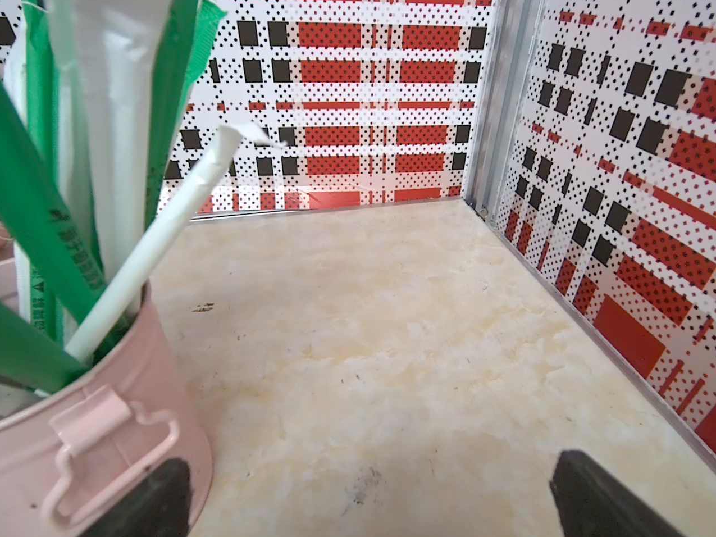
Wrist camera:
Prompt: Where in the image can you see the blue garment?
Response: I can't spot any blue garment.

